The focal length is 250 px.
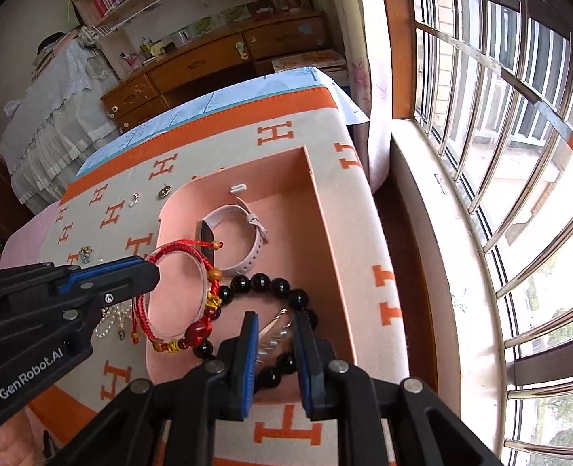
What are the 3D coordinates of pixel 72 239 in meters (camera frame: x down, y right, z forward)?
(0.002, -0.378, 0.318)

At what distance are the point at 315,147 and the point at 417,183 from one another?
0.525 meters

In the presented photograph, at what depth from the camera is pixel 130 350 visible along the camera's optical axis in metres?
0.181

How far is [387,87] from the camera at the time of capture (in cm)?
59.0

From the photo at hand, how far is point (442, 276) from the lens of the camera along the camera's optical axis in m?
0.516

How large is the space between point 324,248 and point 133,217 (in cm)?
25.4

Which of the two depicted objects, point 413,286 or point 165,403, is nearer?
point 165,403

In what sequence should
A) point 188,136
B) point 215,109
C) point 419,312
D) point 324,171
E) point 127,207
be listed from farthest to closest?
1. point 419,312
2. point 215,109
3. point 188,136
4. point 127,207
5. point 324,171

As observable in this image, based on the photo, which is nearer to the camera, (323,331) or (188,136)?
(323,331)

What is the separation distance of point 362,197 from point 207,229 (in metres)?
0.140

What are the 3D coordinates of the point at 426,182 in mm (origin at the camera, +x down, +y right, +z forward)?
(-156, 413, 641)

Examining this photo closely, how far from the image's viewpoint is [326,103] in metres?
0.319

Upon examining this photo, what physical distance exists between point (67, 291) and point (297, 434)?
0.160 metres

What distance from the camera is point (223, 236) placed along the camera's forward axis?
0.726 feet

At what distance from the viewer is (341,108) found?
50.6 cm

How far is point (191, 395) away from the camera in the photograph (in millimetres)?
59

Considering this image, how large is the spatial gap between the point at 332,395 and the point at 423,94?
97.5cm

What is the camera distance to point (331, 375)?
0.072m

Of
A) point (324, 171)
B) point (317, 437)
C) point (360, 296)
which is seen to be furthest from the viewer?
point (324, 171)

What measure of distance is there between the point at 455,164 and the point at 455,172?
0.074 m

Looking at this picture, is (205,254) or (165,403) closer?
(165,403)

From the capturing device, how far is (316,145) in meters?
0.267

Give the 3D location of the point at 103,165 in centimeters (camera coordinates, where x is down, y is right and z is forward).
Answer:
(-16.6, -41.4, 43.9)
